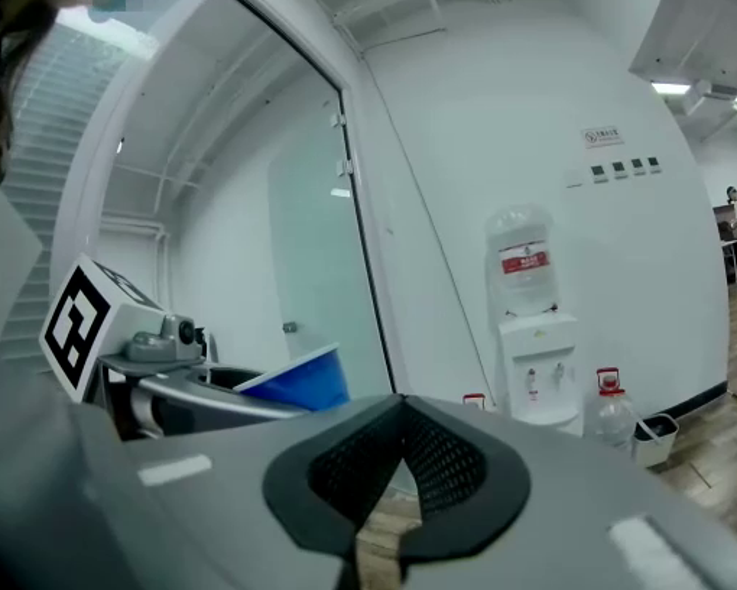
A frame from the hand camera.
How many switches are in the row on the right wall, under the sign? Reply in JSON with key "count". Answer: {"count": 4}
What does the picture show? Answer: A wide-angle view past a grey and black gripper shows a white-walled room with a glass door, a water dispenser, a blue container and a cube with a black-and-white marker.
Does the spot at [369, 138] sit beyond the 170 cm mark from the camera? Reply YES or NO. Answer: NO
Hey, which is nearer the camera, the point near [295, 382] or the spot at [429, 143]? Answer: point near [295, 382]
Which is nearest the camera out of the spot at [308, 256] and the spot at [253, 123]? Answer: spot at [308, 256]
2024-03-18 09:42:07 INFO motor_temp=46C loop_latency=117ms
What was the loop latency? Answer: The loop latency was 117 ms.
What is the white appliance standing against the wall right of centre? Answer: A water dispenser
